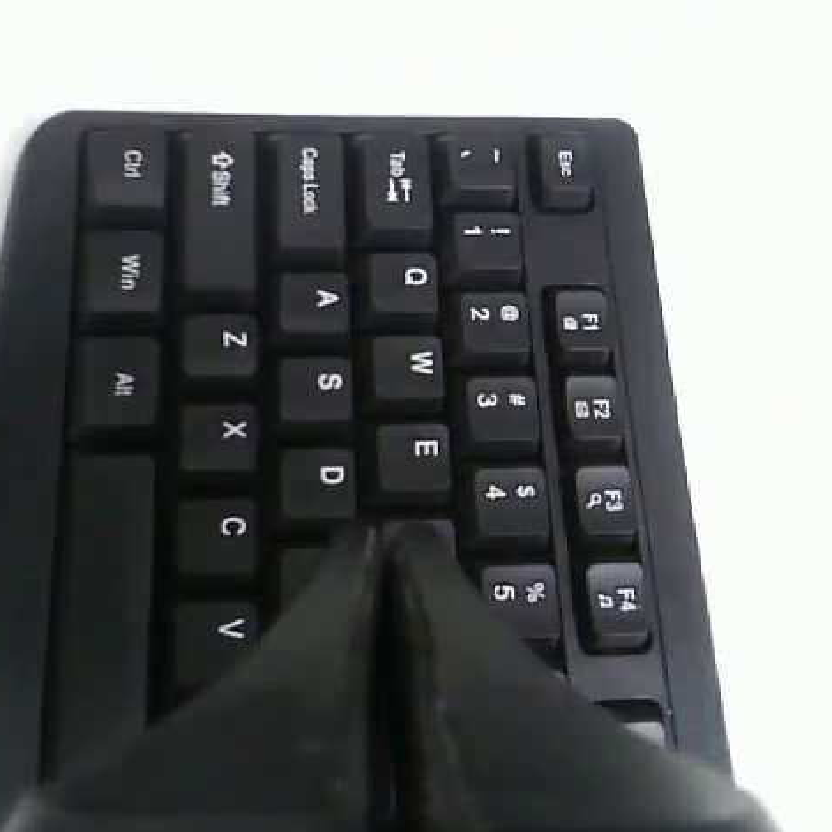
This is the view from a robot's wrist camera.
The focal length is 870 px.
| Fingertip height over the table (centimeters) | 6 |
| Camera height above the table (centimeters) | 19 |
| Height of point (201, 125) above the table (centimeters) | 2 |
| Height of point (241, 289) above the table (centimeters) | 2 |
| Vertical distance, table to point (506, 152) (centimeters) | 2 |
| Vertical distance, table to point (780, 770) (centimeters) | 0 |
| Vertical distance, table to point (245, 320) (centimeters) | 2 |
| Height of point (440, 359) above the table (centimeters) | 2 |
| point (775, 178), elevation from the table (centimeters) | 0 |
